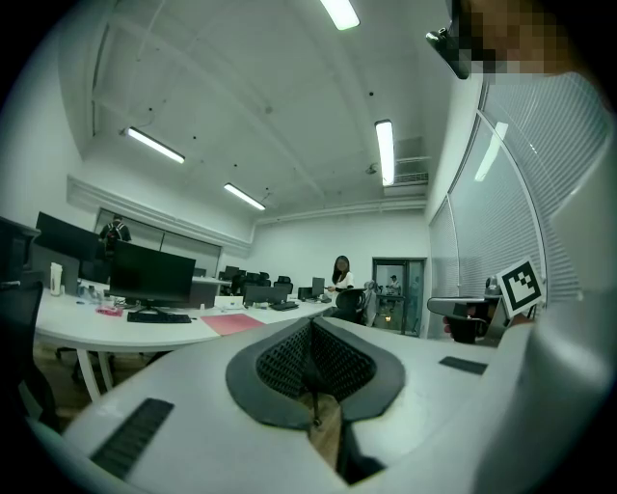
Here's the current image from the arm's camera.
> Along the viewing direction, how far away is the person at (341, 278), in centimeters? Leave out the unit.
215.4
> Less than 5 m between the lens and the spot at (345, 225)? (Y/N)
Y.
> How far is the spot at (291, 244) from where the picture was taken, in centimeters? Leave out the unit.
416.3
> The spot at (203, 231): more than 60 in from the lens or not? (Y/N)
Y.
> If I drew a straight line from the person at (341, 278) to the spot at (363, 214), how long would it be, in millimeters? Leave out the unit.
1992
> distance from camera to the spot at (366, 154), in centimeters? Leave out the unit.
244.2
